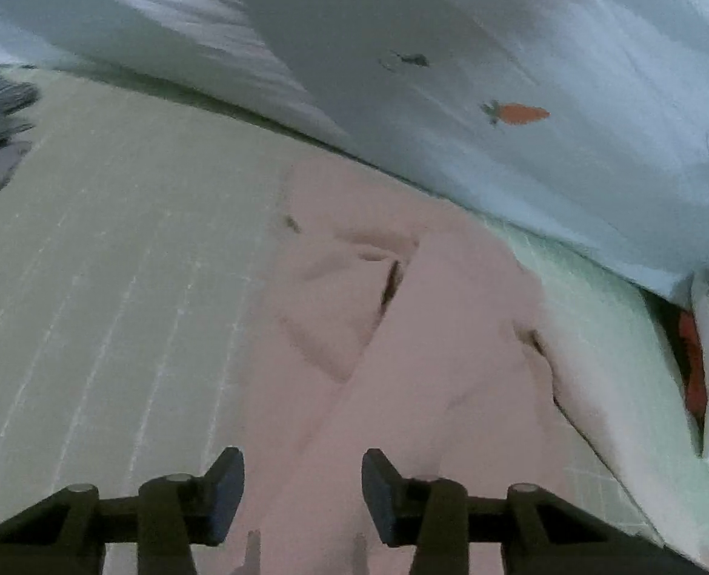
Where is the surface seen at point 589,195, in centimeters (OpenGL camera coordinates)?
(30.3, 12.6, -52.3)

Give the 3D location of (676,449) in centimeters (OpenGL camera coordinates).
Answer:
(43.1, -18.9, -45.7)

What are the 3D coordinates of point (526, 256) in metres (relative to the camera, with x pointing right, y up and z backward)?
(0.223, 0.045, -0.560)

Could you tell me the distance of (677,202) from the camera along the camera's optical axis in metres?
0.49

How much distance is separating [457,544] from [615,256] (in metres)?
0.69

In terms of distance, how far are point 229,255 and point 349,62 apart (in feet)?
0.83

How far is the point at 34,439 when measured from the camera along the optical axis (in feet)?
0.61

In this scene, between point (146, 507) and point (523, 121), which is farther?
point (523, 121)

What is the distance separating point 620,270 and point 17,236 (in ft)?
2.56

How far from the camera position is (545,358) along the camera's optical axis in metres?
0.41

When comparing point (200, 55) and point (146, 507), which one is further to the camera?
point (200, 55)

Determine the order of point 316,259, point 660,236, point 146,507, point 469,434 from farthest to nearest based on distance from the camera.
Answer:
1. point 660,236
2. point 316,259
3. point 469,434
4. point 146,507

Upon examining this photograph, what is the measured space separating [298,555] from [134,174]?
0.33 m

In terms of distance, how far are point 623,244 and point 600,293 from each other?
8.5 centimetres

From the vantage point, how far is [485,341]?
396 mm

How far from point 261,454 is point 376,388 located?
0.318 feet

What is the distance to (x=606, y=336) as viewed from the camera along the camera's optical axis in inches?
20.92

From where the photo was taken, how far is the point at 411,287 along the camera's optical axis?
399mm

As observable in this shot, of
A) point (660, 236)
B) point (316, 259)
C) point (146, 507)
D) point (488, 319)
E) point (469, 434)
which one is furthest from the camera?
point (660, 236)

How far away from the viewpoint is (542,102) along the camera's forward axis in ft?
1.39

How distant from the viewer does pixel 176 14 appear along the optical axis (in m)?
0.40

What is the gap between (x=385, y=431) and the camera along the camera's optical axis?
28.3cm

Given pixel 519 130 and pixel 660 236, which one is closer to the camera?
pixel 519 130
